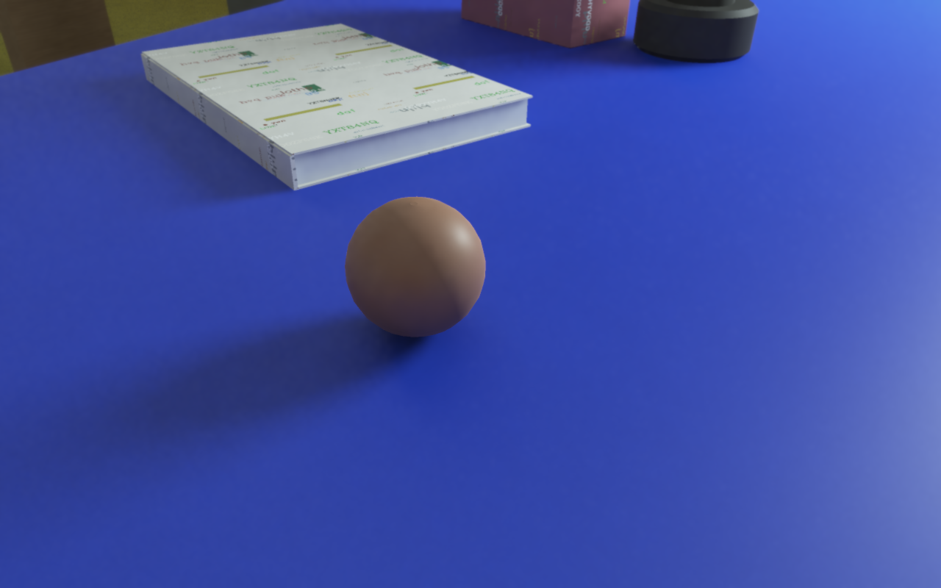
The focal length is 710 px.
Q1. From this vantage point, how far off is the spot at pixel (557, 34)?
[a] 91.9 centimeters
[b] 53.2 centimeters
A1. b

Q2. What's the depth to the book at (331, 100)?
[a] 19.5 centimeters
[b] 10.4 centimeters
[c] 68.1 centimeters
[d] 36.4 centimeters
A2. d

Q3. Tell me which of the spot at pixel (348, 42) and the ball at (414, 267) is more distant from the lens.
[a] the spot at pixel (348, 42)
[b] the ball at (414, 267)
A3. a

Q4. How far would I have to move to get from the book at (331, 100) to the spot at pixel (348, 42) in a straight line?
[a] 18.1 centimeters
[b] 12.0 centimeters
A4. b

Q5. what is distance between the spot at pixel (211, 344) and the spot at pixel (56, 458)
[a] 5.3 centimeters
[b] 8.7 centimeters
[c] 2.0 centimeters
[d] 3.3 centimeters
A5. a

